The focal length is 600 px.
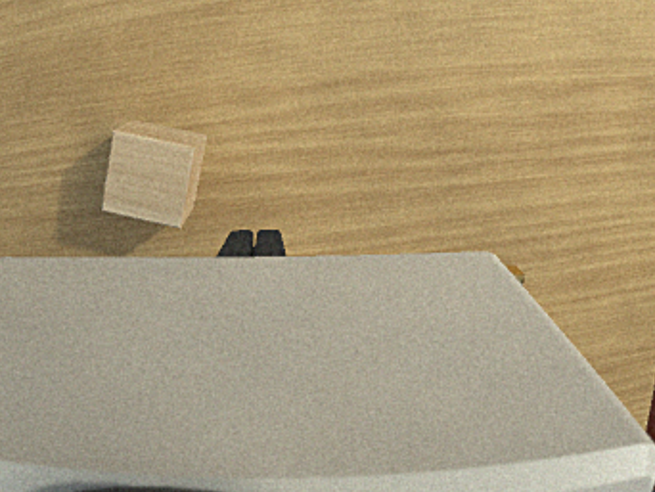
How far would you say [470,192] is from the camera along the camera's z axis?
0.230m

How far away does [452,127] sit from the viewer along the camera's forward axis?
22.1cm

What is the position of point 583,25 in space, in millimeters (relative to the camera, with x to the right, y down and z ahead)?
(101, -84, 210)

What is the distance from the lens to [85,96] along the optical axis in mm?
211

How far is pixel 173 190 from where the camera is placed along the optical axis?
195 mm

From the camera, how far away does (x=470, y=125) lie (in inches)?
8.72

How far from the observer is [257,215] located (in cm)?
22.9

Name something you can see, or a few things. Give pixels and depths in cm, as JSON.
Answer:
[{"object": "cube", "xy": [154, 173], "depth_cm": 19.3}]

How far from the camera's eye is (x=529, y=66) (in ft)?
0.705

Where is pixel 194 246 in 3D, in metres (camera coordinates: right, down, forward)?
(-0.052, 0.000, 0.232)

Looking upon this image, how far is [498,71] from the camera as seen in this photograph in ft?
0.706
